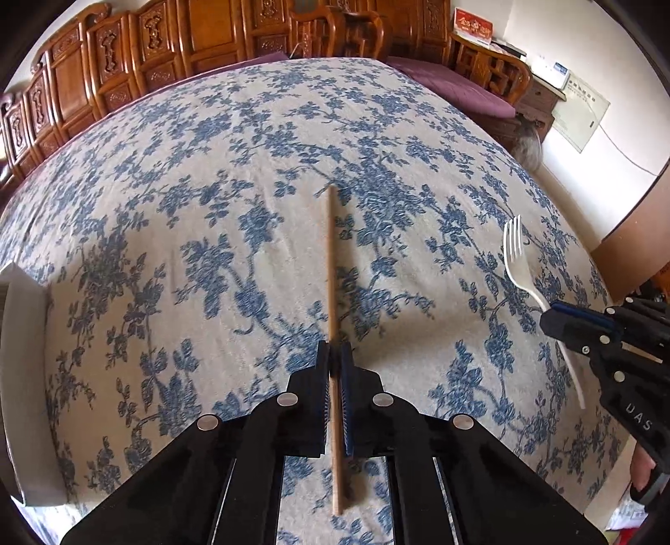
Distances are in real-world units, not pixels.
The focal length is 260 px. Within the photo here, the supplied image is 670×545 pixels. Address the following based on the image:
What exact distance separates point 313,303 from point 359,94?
311 millimetres

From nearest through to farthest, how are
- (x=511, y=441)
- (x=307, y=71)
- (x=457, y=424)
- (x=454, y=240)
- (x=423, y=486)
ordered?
(x=423, y=486) < (x=457, y=424) < (x=511, y=441) < (x=454, y=240) < (x=307, y=71)

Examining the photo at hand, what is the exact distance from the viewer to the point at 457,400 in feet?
0.396

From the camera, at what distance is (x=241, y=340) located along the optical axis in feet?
0.427

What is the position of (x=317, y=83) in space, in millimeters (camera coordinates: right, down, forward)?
(-26, -304, 301)

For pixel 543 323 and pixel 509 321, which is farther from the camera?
pixel 509 321

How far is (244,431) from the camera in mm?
61

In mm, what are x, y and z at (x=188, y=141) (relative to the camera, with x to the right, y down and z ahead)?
(-162, -159, 218)

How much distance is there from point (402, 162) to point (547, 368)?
8.18 inches

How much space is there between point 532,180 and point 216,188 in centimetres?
35.2

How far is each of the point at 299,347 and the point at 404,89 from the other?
416 millimetres

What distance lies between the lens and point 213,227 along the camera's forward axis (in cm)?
16.4

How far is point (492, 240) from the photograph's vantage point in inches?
6.91

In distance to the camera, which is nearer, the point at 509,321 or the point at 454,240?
the point at 509,321

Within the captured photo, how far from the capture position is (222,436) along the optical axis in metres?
0.061

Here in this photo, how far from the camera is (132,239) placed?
0.156m

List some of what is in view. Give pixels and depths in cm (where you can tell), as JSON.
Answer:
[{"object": "blue floral cloth", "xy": [251, 168], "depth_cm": 19.4}, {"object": "wooden chopstick", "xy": [332, 260], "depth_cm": 15.5}, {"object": "fork", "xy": [517, 260], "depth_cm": 13.8}, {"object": "white organizer tray", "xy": [23, 377]}]

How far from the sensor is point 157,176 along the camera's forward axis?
19.1cm
